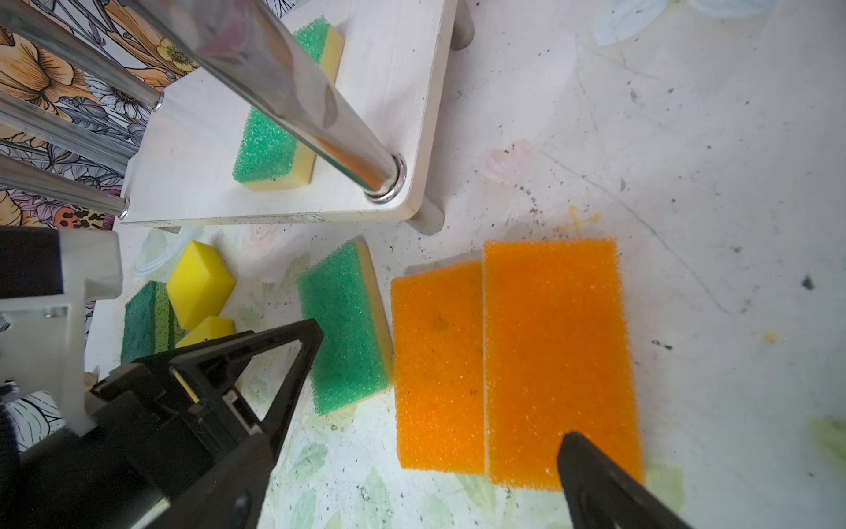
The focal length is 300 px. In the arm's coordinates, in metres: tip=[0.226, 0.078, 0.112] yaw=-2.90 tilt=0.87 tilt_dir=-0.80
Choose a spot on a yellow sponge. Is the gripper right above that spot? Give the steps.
Yellow sponge: at (201, 283)
Where the gripper would land: (480, 415)
Error right in the image ≈ -0.320 m
Error up in the image ≈ 0.107 m
Image right, in the arm's axes = (cos(yaw), sin(yaw)) = (cos(-2.90), sin(-2.90)) = (-0.971, -0.239)
Image up, in the arm's axes = (-sin(yaw), cos(yaw)) = (0.239, -0.971)
Move = error right × image right + error up × image up = -0.320 × (-0.971, -0.239) + 0.107 × (0.239, -0.971) = (0.336, -0.027) m
Target = tip + move = (0.226, 0.078) + (0.336, -0.027) = (0.562, 0.051) m
Length of the move = √(0.336² + (-0.027)²) = 0.337 m
Lined up (within 0.02 m)? 0.337 ≥ 0.02, so no
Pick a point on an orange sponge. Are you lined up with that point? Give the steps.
Orange sponge: at (559, 388)
Where the gripper would land: (480, 415)
Error right in the image ≈ 0.038 m
Error up in the image ≈ 0.013 m
Image right, in the arm's axes = (cos(yaw), sin(yaw)) = (cos(-2.90), sin(-2.90)) = (-0.971, -0.239)
Image up, in the arm's axes = (-sin(yaw), cos(yaw)) = (0.239, -0.971)
Move = error right × image right + error up × image up = 0.038 × (-0.971, -0.239) + 0.013 × (0.239, -0.971) = (-0.034, -0.022) m
Target = tip + move = (0.226, 0.078) + (-0.034, -0.022) = (0.192, 0.056) m
Length of the move = √((-0.034)² + (-0.022)²) = 0.040 m
Lined up (within 0.02 m)? 0.040 ≥ 0.02, so no
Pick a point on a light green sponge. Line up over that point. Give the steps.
Light green sponge: at (339, 289)
Where the gripper would land: (480, 415)
Error right in the image ≈ -0.119 m
Error up in the image ≈ 0.079 m
Image right, in the arm's axes = (cos(yaw), sin(yaw)) = (cos(-2.90), sin(-2.90)) = (-0.971, -0.239)
Image up, in the arm's axes = (-sin(yaw), cos(yaw)) = (0.239, -0.971)
Move = error right × image right + error up × image up = -0.119 × (-0.971, -0.239) + 0.079 × (0.239, -0.971) = (0.134, -0.048) m
Target = tip + move = (0.226, 0.078) + (0.134, -0.048) = (0.360, 0.030) m
Length of the move = √(0.134² + (-0.048)²) = 0.142 m
Lined up already (within 0.02 m)? 0.142 ≥ 0.02, so no
